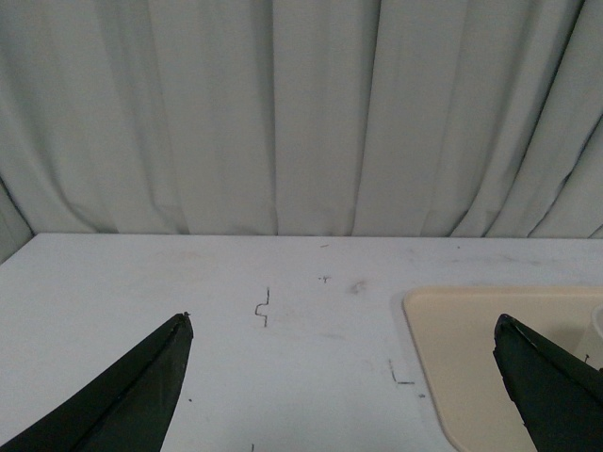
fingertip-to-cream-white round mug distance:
35.3 cm
